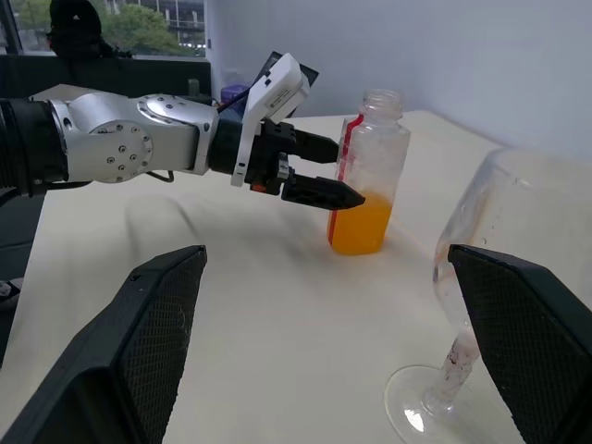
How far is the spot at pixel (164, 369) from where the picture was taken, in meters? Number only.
0.072
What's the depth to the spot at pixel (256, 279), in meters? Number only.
0.332
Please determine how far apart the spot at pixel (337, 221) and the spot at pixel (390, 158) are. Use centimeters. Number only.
8.0
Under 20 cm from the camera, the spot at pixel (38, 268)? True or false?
False.
